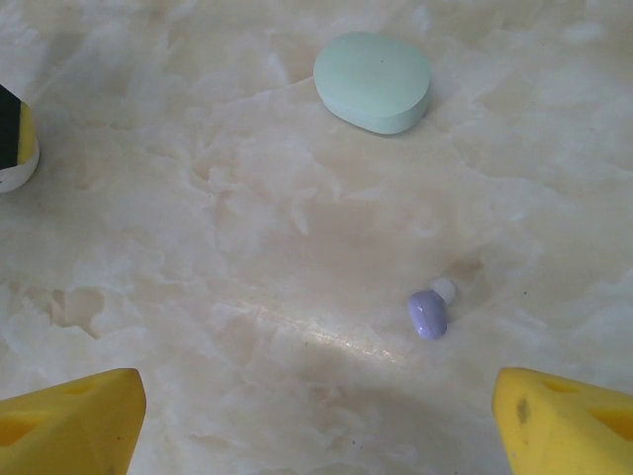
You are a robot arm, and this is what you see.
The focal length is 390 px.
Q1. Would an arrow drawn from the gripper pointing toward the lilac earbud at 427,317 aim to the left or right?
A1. Right

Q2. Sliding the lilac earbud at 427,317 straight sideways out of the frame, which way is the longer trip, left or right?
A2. Left

